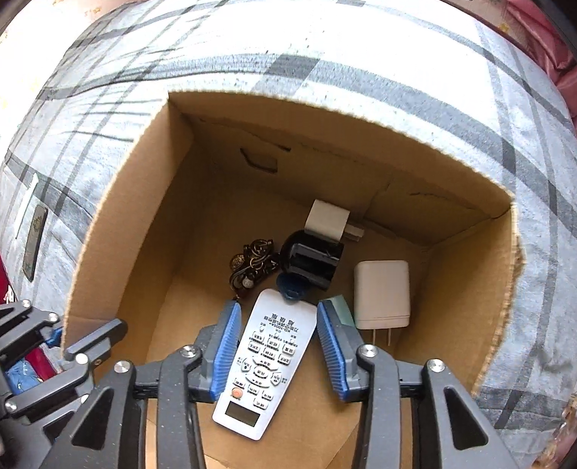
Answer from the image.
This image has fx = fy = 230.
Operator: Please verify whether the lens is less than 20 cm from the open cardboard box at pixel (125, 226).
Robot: yes
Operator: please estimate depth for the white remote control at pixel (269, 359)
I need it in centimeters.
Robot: 15.3 cm
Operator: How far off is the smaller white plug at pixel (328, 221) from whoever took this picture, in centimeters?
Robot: 17.1 cm
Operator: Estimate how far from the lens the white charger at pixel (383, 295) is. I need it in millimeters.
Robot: 155 mm
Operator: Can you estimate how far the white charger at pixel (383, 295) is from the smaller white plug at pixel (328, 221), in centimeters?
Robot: 6.8 cm
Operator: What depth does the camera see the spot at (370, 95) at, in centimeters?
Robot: 22.4 cm
